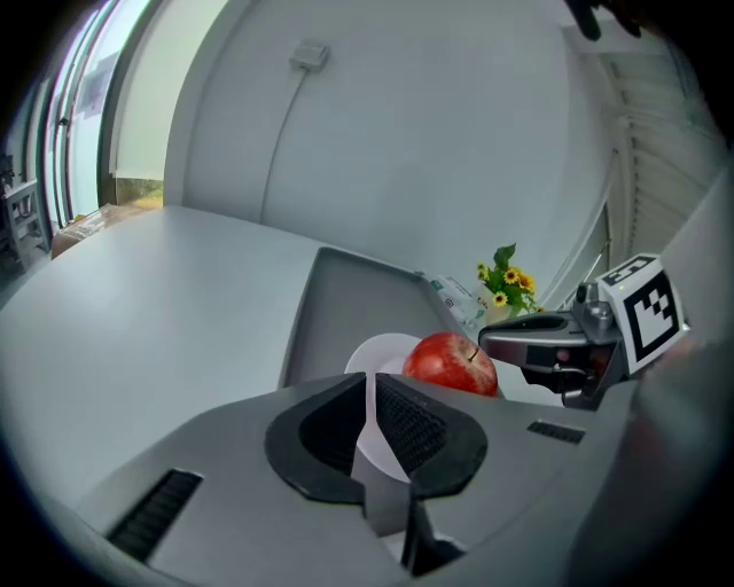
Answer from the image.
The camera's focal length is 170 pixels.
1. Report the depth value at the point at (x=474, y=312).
32 cm.
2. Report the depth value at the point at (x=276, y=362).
14 cm.
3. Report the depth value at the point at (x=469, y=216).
58 cm.
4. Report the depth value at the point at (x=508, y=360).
14 cm.
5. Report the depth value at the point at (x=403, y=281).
37 cm.
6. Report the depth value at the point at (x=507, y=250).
38 cm.
